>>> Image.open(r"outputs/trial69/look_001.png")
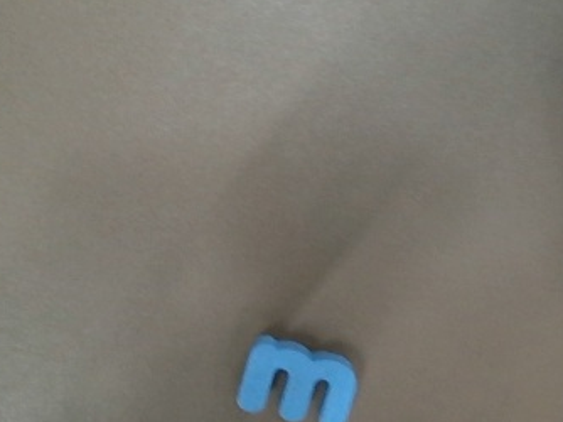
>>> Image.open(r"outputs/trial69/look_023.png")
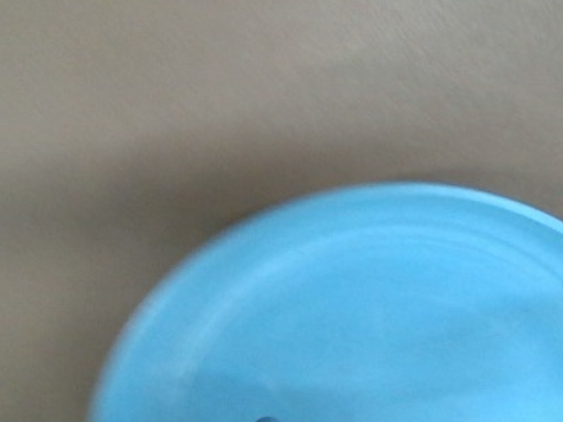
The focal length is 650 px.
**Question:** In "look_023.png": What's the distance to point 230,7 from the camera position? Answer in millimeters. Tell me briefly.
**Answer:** Somewhere near 205 mm.

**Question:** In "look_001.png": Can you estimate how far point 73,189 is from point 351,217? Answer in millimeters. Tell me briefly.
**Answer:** My estimate is 86 mm.

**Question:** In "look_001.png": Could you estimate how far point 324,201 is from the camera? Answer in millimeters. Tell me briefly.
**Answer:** It's 208 mm away.

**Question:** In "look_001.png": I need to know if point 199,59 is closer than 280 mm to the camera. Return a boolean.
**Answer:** true

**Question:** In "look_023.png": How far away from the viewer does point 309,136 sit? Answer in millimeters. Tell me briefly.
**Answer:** The camera is 209 mm from point 309,136.

